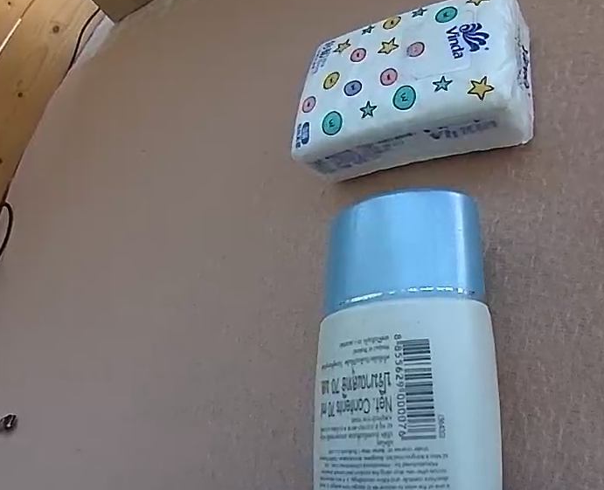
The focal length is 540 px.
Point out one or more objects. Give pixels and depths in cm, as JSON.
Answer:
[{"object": "patterned tissue pack", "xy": [416, 81], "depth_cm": 15.2}, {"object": "blue cap", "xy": [406, 250], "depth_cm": 12.7}]

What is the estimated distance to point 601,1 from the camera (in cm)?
16.0

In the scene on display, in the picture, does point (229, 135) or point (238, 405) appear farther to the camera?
point (229, 135)

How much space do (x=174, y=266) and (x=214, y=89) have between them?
0.362 ft

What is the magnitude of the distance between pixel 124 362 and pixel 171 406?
48 millimetres

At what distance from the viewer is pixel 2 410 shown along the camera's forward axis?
13.23 inches

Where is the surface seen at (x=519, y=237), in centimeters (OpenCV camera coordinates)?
(6.0, -0.4, 14.2)

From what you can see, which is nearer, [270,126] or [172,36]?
[270,126]

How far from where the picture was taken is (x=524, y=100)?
0.14m

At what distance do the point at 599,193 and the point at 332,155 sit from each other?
0.270 feet

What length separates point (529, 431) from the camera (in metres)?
0.12

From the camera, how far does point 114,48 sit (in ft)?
1.58

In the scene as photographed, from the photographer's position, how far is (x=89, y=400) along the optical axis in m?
0.25

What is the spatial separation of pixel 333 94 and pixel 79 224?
0.24 metres

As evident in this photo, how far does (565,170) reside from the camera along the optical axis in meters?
0.14

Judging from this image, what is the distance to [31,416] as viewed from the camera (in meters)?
0.30

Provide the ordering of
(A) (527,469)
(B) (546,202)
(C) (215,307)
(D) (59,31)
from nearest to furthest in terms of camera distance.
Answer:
1. (A) (527,469)
2. (B) (546,202)
3. (C) (215,307)
4. (D) (59,31)

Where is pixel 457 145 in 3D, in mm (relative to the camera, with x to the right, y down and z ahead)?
(45, -31, 157)
